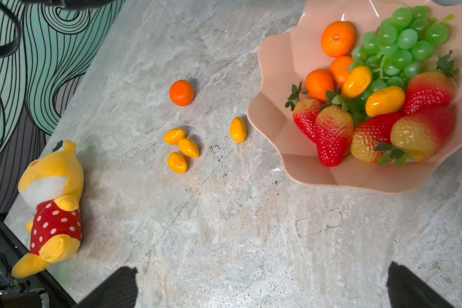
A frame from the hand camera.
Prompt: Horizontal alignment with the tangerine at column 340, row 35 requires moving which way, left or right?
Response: Right, I think.

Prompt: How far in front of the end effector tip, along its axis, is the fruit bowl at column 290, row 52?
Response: 11.8 inches or so.

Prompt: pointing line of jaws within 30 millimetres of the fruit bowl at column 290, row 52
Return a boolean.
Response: false

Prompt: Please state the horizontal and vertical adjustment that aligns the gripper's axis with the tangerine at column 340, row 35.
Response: Go 4.1 inches right and 1.9 inches up.

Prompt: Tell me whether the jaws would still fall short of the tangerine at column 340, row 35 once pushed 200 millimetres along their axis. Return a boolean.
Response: true

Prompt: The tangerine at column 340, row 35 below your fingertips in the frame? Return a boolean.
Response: False.

